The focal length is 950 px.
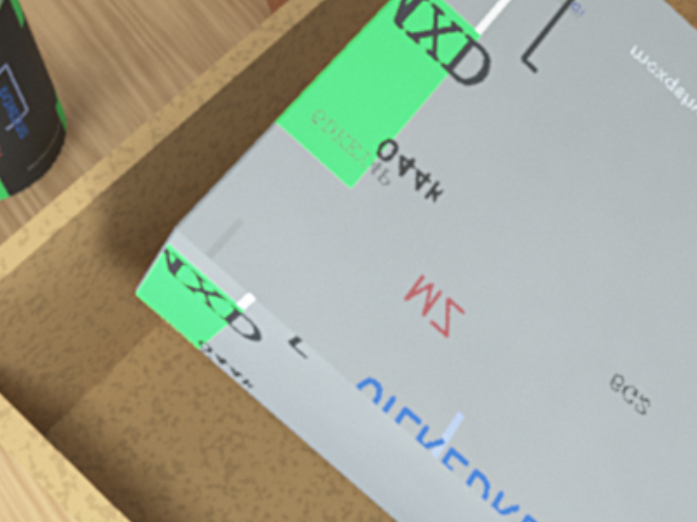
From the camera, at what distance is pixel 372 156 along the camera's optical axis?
22.8 cm

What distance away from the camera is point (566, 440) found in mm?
227

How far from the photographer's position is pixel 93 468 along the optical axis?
1.251 ft

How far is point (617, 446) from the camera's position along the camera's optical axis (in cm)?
23.1

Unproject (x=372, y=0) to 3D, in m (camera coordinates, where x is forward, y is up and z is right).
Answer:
(0.372, 0.103, 0.010)

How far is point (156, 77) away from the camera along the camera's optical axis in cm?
46.6

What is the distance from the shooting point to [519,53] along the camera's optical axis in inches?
9.91

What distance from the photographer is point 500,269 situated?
0.232m

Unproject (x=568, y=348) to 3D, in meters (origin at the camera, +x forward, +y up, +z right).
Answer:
(0.233, -0.021, 0.054)

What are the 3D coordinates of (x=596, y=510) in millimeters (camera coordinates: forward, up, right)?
(225, -58, 58)

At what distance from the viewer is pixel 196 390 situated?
396 mm

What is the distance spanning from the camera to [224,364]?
0.262 meters
